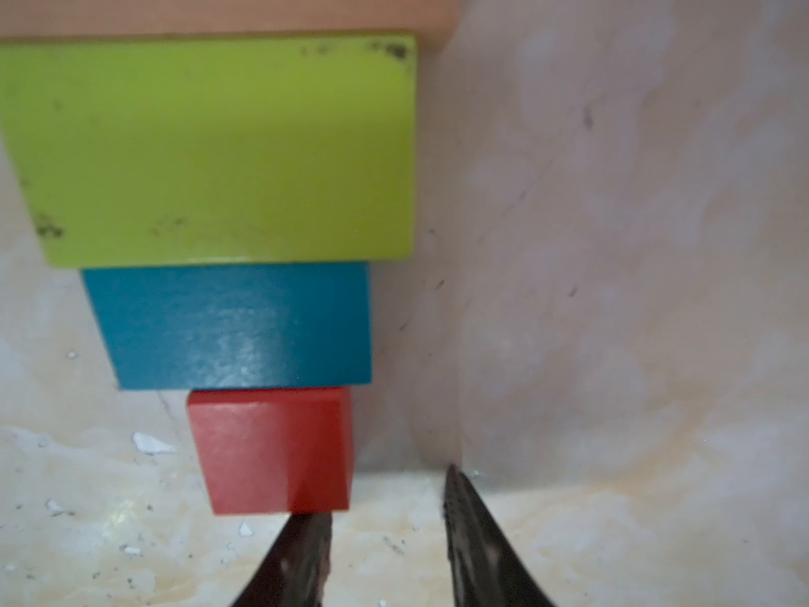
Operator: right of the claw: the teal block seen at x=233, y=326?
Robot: no
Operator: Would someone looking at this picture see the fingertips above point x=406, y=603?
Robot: yes
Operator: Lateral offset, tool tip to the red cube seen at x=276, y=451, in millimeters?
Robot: 23 left
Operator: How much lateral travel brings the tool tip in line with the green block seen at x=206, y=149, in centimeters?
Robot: 2.7 left
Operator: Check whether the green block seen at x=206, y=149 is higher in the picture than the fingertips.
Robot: yes
